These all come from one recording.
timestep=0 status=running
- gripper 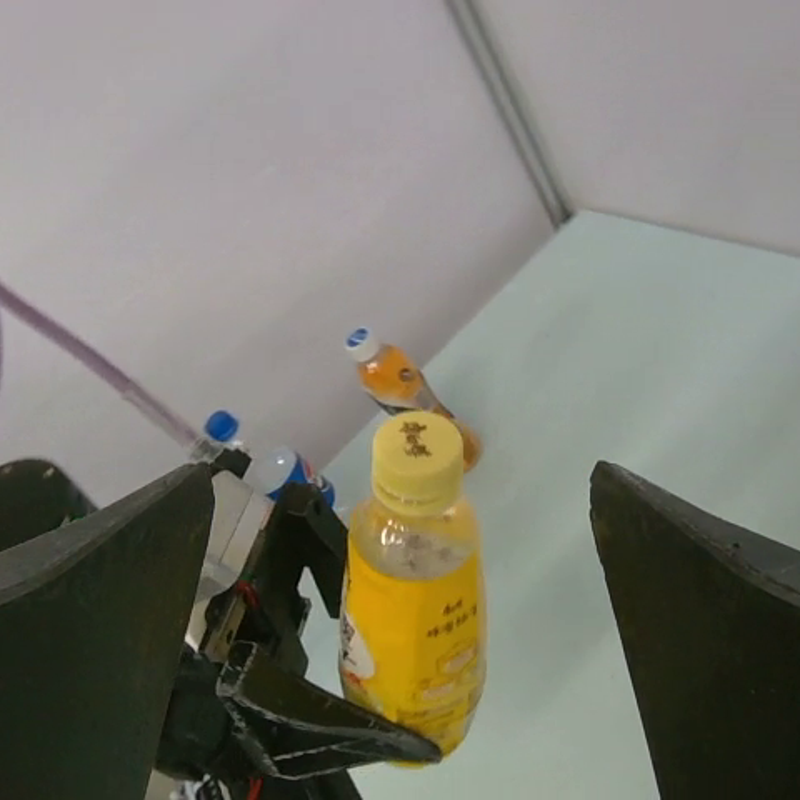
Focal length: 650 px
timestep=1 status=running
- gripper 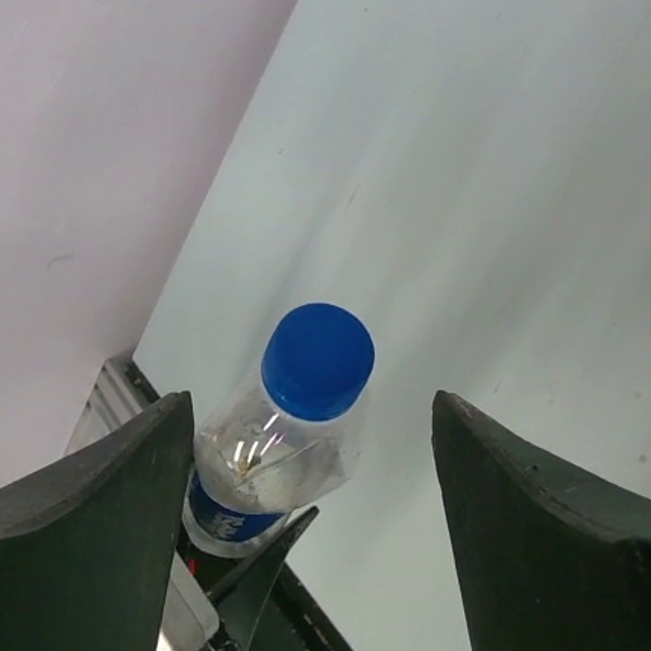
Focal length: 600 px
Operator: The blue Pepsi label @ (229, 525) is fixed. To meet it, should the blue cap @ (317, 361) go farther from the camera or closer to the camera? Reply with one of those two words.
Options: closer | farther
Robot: farther
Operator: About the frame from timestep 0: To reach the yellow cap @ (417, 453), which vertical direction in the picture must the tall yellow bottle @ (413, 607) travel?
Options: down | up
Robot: up
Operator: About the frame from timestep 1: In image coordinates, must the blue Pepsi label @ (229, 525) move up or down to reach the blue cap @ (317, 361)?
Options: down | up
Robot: up
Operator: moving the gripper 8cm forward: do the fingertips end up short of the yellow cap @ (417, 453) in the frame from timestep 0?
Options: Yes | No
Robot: No
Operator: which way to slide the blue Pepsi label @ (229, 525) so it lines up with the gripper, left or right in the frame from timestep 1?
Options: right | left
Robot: right
